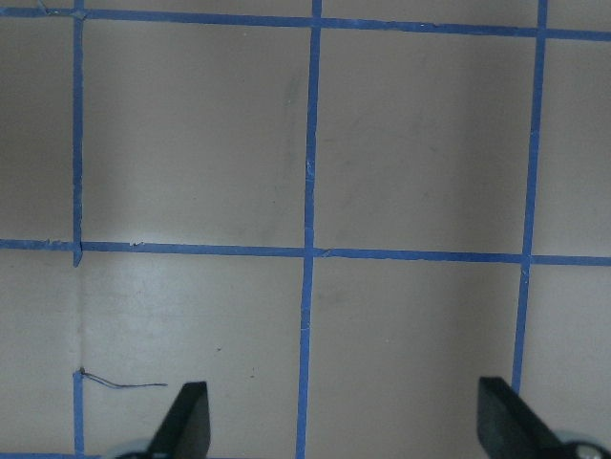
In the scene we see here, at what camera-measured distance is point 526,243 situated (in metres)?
0.482

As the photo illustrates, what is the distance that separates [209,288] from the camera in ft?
1.570

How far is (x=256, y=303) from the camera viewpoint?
481 millimetres

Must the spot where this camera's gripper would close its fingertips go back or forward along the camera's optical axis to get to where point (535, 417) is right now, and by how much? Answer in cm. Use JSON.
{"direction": "back", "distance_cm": 4.3}

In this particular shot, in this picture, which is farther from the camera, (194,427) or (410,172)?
(410,172)

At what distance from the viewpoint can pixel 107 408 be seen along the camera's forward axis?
1.601 ft

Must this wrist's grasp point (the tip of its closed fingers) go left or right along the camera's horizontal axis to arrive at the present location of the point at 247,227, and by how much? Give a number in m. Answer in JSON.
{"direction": "left", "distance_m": 0.075}

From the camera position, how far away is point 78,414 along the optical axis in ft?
1.599

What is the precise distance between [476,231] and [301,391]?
10.23 inches

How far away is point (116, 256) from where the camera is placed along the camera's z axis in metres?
0.473

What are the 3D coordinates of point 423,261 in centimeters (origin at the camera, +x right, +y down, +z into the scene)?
(12.6, 3.5, 48.2)

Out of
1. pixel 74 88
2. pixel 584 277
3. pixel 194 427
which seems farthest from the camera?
pixel 584 277

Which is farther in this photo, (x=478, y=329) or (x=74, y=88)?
(x=478, y=329)

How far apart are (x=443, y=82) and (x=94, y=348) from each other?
1.536 feet

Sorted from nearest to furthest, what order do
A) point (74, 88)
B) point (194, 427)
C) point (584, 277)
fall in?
point (194, 427), point (74, 88), point (584, 277)

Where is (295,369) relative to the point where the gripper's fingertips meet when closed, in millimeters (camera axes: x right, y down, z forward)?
(-25, 96, 329)

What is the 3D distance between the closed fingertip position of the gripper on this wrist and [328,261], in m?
0.320

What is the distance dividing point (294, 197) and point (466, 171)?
0.608ft

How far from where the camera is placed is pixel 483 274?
1.590 feet

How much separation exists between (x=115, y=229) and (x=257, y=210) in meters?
0.152

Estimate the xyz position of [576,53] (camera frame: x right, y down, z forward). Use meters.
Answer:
(0.283, -0.186, 0.465)

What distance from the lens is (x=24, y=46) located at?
450 millimetres

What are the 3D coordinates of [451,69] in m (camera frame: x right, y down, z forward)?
(0.150, -0.167, 0.463)

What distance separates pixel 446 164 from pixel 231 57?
0.822 ft

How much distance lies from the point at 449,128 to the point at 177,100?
0.937ft

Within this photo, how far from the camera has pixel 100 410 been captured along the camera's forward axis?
1.601 ft
